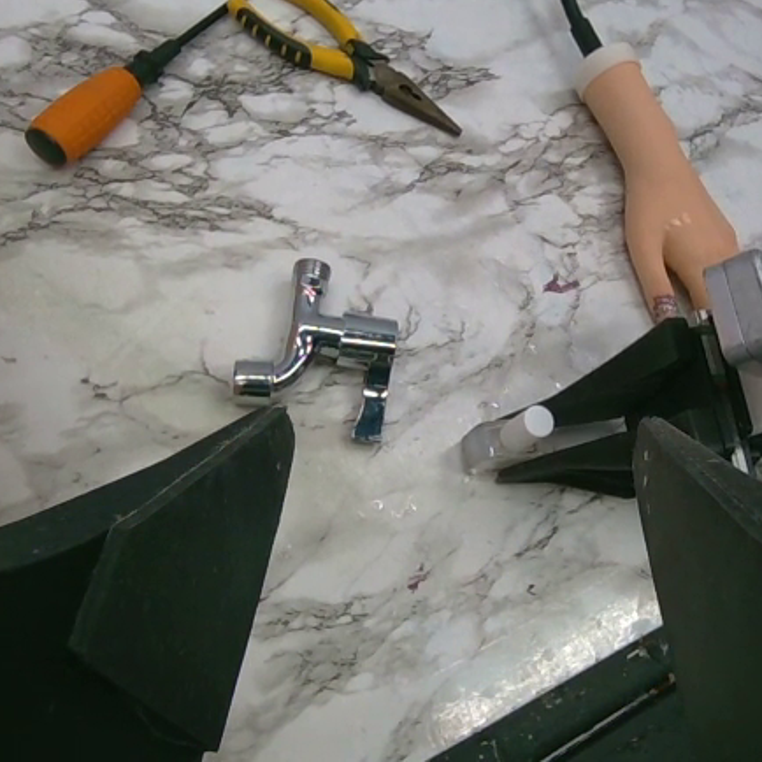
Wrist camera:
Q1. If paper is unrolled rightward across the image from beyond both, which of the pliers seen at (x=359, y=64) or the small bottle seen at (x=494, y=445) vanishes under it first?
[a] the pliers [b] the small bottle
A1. a

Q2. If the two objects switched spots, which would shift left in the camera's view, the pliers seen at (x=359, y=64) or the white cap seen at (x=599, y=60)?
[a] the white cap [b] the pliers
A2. a

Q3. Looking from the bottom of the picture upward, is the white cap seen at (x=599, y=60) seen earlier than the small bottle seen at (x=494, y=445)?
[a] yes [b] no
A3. b

